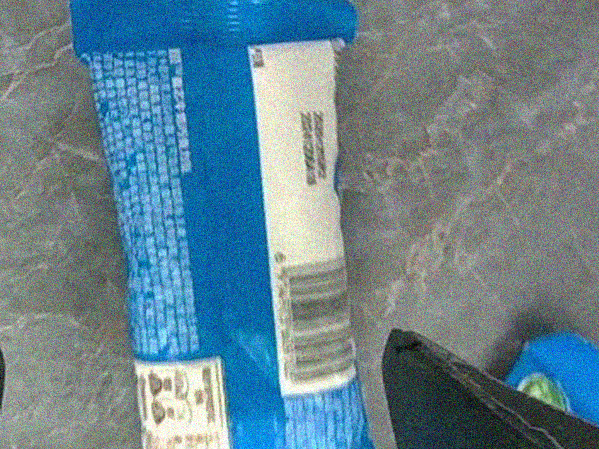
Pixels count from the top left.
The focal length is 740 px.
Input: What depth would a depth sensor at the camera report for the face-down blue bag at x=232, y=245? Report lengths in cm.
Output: About 16.5cm
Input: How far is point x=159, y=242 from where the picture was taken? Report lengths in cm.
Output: About 16.4cm
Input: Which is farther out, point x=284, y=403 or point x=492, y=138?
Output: Point x=492, y=138
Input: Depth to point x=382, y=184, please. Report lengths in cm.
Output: About 19.4cm
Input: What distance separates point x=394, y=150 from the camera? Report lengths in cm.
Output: About 19.4cm
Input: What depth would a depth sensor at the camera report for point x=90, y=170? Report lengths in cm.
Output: About 17.7cm
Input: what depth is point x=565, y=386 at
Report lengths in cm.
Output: About 20.0cm
